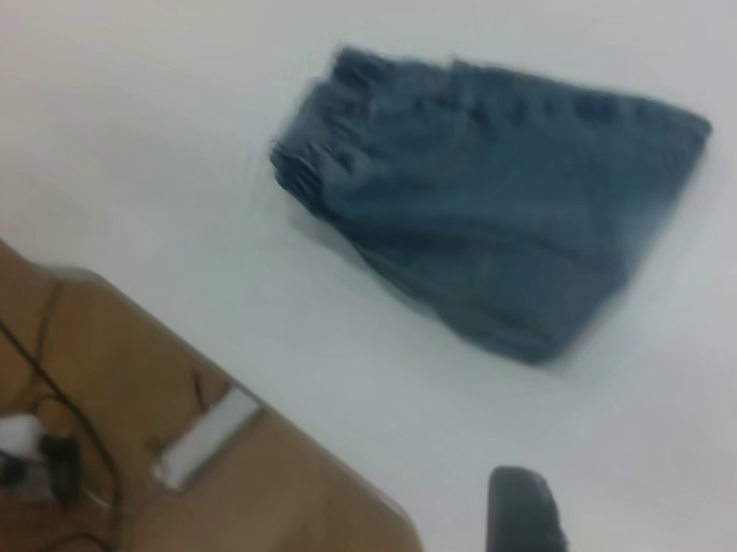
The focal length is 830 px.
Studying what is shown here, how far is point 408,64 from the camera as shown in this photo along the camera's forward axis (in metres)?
0.597

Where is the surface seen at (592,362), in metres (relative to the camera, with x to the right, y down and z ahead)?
(0.135, 0.052, 0.500)

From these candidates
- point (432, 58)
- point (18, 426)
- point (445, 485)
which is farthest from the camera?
point (18, 426)

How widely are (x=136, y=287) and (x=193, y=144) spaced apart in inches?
6.04

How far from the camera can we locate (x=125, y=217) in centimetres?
65.8

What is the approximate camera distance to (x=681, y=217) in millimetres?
557

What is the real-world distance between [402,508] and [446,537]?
30 millimetres

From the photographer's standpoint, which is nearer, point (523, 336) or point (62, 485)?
point (523, 336)

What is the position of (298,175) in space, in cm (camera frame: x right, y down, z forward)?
(-4.3, -6.2, 52.0)

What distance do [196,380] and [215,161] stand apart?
1.043m

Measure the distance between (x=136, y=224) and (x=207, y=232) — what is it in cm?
6.3

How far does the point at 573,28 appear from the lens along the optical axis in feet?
2.322

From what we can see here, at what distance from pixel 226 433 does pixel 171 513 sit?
167 millimetres

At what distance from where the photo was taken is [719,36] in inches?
26.30

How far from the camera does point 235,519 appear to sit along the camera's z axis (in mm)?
1463

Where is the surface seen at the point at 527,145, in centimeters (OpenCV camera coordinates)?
(10.3, -8.5, 54.6)

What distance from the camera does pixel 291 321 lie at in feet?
1.833

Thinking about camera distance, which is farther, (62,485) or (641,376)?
(62,485)

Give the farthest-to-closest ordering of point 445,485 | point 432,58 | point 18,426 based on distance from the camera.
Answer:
point 18,426 → point 432,58 → point 445,485

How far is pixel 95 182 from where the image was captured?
695mm

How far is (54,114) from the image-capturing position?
0.768m

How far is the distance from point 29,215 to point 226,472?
0.932 m

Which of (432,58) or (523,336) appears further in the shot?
(432,58)
